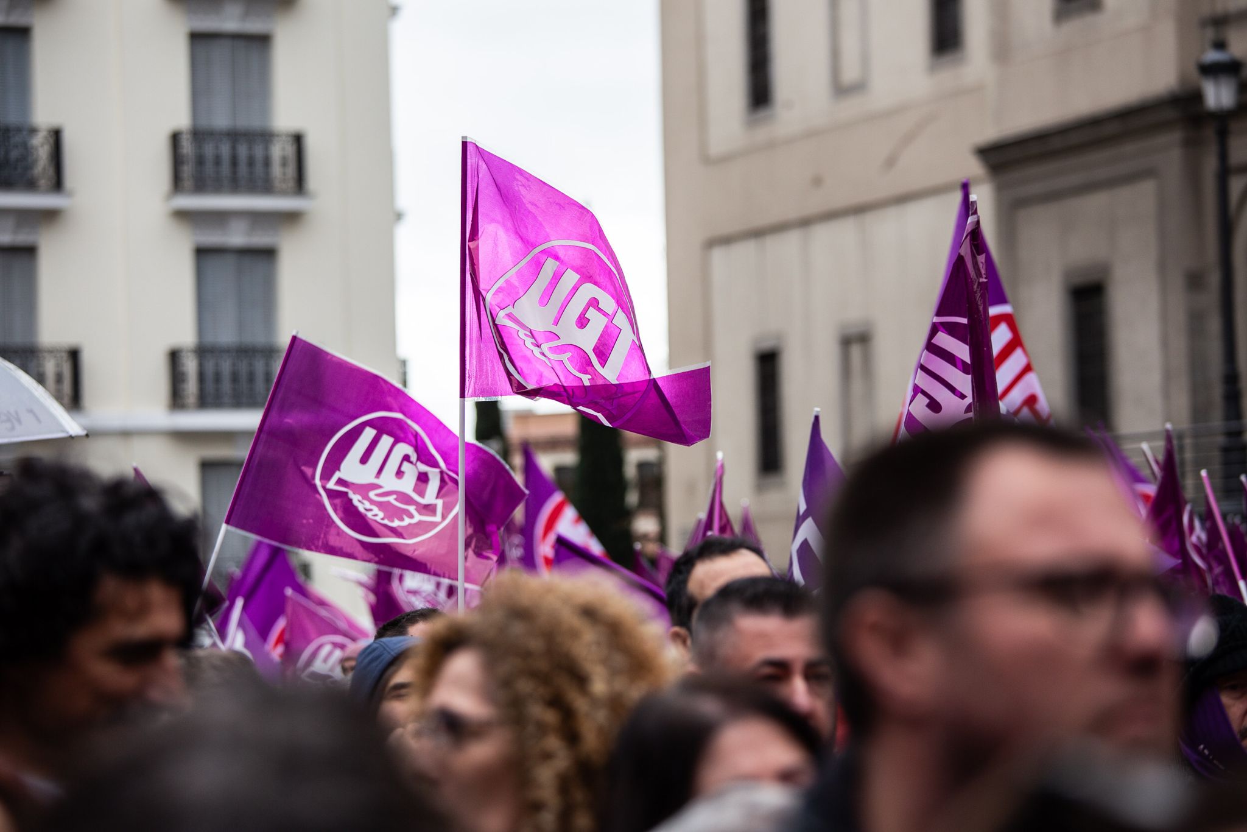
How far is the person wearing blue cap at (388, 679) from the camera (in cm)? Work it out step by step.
Edges: (405, 635), (391, 735)
True span ≈ 28.5 cm
Span in pixels = √((405 − 391)² + (735 − 635)²) = 101 px
Focal length ≈ 3840 px
Distance = focal length × true span / span in pixels = 3840 × 28.5 / 101 = 1083.6 cm
